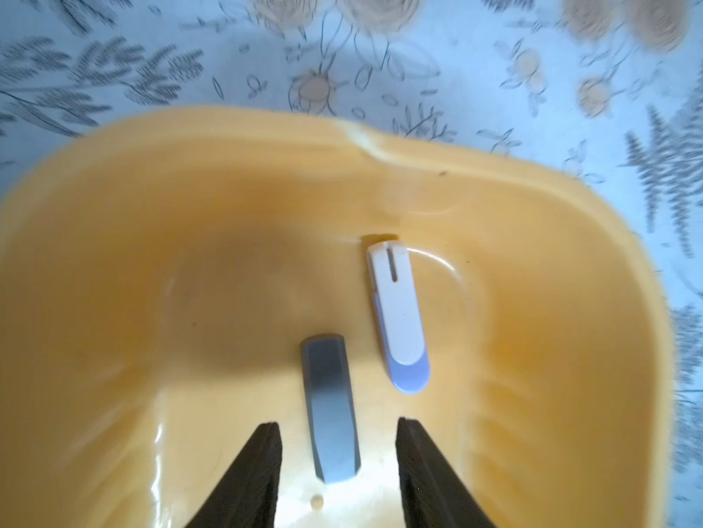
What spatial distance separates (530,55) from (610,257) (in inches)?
4.02

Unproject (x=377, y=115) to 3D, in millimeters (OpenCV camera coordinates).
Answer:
(11, -60, 129)

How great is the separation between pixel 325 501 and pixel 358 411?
37 millimetres

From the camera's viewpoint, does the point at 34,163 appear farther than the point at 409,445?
Yes

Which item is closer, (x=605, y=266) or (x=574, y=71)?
(x=605, y=266)

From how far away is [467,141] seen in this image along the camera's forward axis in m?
0.14

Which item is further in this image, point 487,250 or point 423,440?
point 487,250

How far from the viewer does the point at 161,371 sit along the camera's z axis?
10.8 cm

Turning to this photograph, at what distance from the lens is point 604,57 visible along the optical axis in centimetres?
15.0

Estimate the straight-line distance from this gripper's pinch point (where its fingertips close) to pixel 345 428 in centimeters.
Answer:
2.7

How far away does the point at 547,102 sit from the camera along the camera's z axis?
5.69 inches

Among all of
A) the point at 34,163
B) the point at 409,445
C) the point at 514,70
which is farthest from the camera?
the point at 514,70

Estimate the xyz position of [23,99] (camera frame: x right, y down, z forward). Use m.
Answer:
(-0.122, -0.057, 0.103)

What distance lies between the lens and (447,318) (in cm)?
13.1

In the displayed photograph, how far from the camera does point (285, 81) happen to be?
0.397 ft

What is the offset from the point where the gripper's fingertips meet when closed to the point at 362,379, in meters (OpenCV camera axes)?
(0.010, -0.006, 0.028)

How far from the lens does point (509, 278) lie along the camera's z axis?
0.402 feet

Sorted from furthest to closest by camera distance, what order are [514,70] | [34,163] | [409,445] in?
[514,70] → [34,163] → [409,445]

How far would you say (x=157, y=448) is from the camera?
10.8cm

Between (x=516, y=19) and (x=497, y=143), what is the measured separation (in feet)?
0.17

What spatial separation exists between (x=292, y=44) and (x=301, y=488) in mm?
170

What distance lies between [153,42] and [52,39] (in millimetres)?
36

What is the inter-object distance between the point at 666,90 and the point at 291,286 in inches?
8.03

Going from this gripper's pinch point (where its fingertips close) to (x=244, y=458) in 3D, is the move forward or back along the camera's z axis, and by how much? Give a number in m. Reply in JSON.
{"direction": "back", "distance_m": 0.021}

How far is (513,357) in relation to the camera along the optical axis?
13.0 centimetres

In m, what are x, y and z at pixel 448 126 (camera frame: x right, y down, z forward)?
(0.043, -0.057, 0.135)

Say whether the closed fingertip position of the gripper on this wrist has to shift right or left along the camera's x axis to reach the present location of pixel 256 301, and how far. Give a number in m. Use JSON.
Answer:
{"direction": "left", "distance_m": 0.031}
